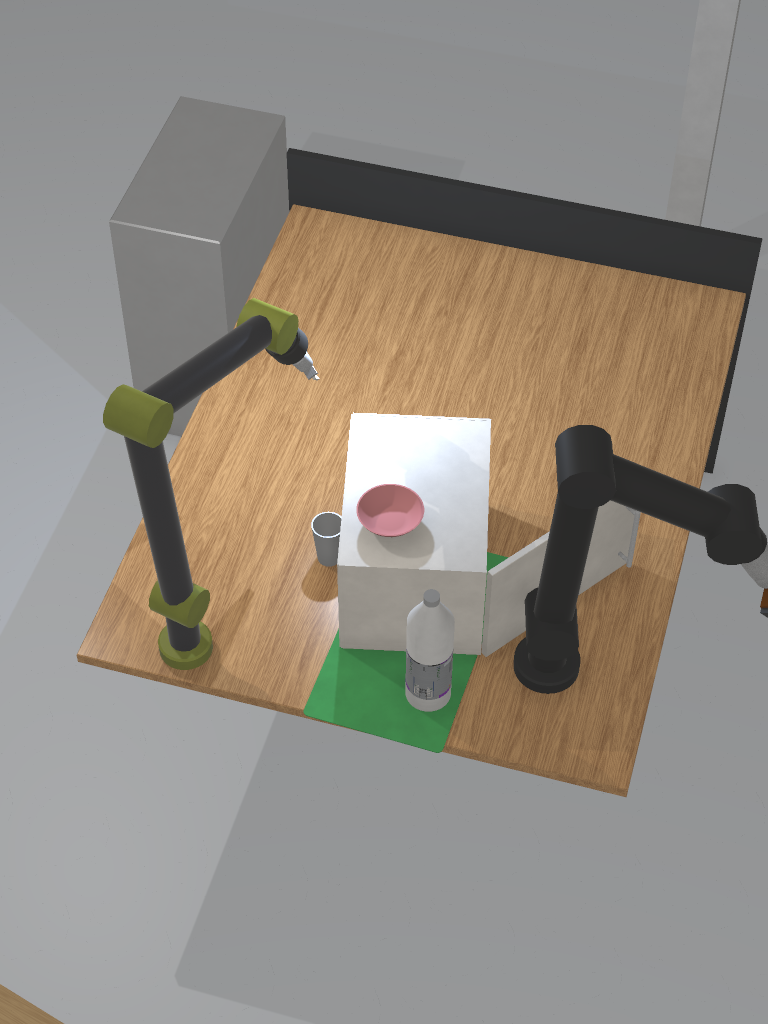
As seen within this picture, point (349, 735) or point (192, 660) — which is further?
point (349, 735)

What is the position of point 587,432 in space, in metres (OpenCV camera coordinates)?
(0.345, -0.135, 3.165)

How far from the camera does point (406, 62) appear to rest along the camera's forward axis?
5883mm

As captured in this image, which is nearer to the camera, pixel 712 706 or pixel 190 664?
pixel 190 664

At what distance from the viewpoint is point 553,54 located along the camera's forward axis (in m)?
5.911

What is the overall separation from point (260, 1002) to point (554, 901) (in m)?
0.667

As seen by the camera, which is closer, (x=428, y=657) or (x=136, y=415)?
(x=136, y=415)

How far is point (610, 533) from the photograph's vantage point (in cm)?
366.3

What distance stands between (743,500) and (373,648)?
80.9cm

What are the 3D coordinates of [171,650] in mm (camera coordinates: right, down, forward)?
(-413, 269, 3624)

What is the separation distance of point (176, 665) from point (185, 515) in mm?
391

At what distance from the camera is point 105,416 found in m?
3.073

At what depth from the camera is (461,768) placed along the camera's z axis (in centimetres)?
423.8

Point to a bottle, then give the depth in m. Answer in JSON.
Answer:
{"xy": [429, 653], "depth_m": 3.426}

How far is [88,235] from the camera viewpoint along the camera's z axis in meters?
5.369

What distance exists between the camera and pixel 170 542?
3341 mm

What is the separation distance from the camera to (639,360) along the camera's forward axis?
4172 millimetres

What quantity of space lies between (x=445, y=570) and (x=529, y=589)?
0.704 feet
